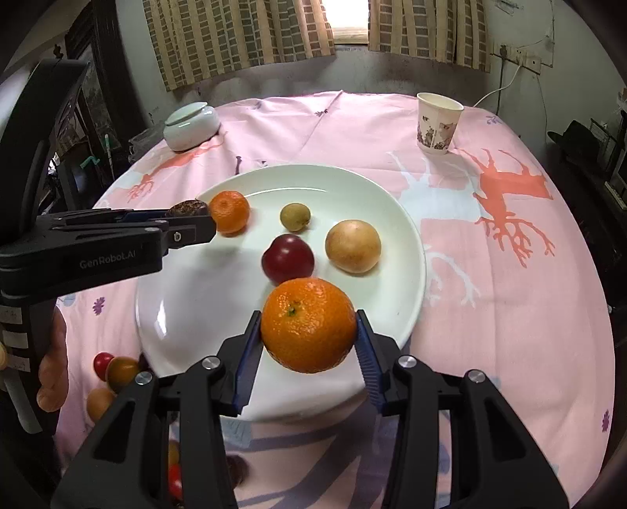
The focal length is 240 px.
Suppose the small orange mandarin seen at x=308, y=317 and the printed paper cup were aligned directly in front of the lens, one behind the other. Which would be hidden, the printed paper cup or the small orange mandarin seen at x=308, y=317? the printed paper cup
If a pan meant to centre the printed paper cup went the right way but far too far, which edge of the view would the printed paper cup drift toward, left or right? left
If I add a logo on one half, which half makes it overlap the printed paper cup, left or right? right
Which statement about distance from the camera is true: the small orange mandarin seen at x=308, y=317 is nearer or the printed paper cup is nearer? the small orange mandarin is nearer
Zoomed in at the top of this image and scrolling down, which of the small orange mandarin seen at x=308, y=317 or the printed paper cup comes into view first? the printed paper cup
